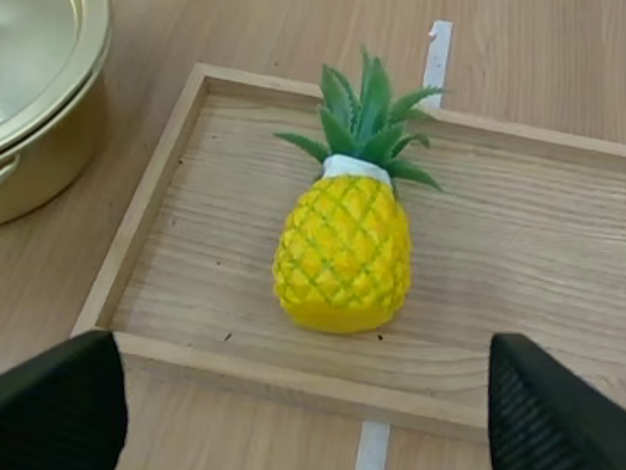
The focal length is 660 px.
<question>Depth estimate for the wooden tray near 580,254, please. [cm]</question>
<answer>31.8 centimetres</answer>
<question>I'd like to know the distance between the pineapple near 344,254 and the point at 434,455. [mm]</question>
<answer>99 millimetres</answer>
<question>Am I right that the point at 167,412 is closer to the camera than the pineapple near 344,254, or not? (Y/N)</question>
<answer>N</answer>
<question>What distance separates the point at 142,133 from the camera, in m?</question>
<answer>0.368 metres</answer>
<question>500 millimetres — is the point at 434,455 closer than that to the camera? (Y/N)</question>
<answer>Y</answer>
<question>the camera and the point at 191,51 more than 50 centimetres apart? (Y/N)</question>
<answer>N</answer>
